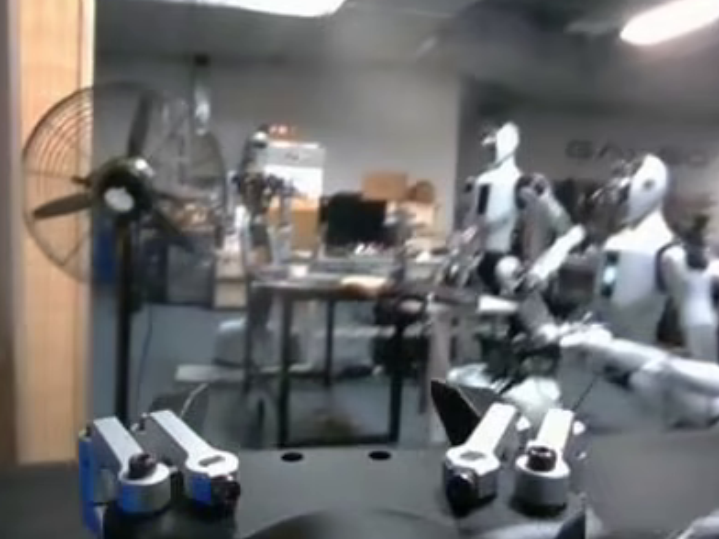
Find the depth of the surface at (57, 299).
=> Around 67.7 in.
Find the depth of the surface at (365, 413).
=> Around 126.6 in.
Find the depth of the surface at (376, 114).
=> Around 292.2 in.
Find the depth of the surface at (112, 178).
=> Around 50.5 in.
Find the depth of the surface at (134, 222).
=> Around 53.6 in.
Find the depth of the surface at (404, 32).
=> Around 284.2 in.
